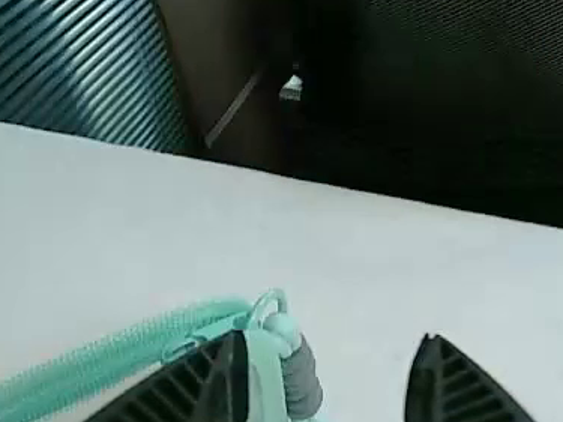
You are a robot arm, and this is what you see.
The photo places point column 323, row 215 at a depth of 48.1 cm.
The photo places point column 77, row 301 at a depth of 44.7 cm.
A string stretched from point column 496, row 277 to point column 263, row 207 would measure 16.5 cm.
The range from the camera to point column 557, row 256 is 44.3 cm.
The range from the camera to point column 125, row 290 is 45.0 cm.
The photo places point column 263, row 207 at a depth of 49.1 cm.
